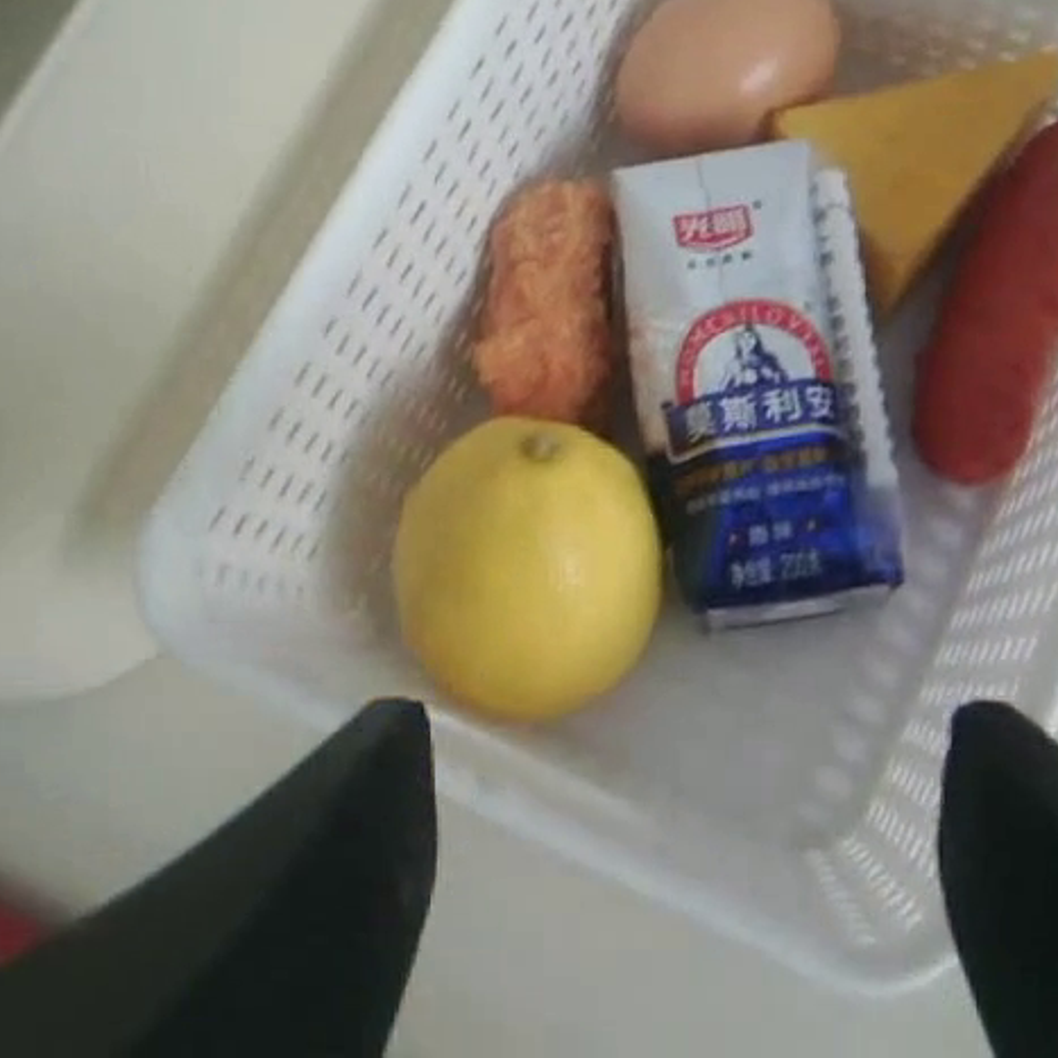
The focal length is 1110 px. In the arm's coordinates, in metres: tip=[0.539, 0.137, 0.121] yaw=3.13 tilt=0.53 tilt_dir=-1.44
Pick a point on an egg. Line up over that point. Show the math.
Egg: pixel (741, 48)
Going straight down, the gripper lands at: (724, 720)
Error right in the picture ≈ 0.003 m
Error up in the picture ≈ 0.151 m
Picture right, in the arm's axes = (cos(yaw), sin(yaw)) = (cos(3.13), sin(3.13)) = (-1.000, 0.012)
Picture up, in the arm's axes = (-sin(yaw), cos(yaw)) = (-0.012, -1.000)
Move = error right × picture right + error up × picture up = 0.003 × (-1.000, 0.012) + 0.151 × (-0.012, -1.000) = (-0.005, -0.151) m
Target = tip + move = (0.539, 0.137) + (-0.005, -0.151) = (0.534, -0.014) m
Length of the move = √((-0.005)² + (-0.151)²) = 0.151 m
Lined up before the move (within 0.02 m)? 0.151 ≥ 0.02, so no
